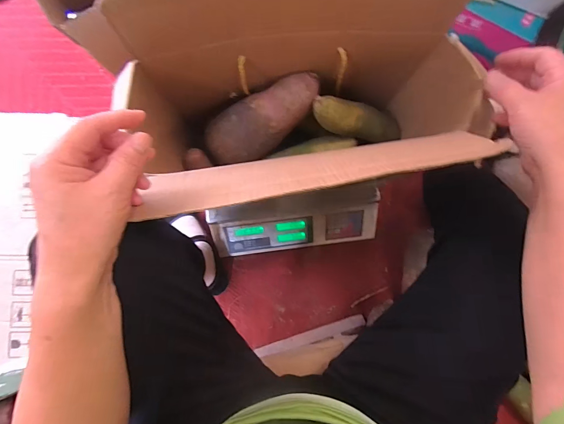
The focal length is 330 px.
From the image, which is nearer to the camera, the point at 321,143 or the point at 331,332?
the point at 321,143

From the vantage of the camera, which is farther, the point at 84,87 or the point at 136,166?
the point at 84,87

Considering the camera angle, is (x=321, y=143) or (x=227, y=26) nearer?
(x=227, y=26)

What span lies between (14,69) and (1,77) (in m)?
0.04

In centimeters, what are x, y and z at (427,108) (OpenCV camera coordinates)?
(19.2, -13.6, 42.7)

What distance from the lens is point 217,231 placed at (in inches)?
25.54

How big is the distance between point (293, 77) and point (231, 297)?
0.47 metres

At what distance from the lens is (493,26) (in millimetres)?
603

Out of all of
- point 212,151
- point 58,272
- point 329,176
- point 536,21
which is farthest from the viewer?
point 536,21

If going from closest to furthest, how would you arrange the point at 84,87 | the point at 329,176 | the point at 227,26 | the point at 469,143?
the point at 329,176 → the point at 469,143 → the point at 227,26 → the point at 84,87

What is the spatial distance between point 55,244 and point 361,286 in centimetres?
61.3

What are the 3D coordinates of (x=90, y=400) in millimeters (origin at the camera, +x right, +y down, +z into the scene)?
(-149, 147, 257)

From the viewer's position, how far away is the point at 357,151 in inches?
13.60

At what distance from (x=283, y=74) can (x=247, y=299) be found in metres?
0.47

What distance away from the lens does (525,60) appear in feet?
1.03

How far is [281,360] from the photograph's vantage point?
1.623ft

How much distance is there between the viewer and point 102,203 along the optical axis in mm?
226

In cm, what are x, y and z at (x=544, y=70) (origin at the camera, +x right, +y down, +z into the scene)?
(24.5, -13.2, 29.9)

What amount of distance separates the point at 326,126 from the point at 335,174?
0.634 ft

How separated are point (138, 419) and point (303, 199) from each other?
1.348 ft

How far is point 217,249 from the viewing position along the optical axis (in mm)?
683

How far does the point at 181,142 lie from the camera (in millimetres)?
502

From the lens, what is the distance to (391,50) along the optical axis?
0.41 metres
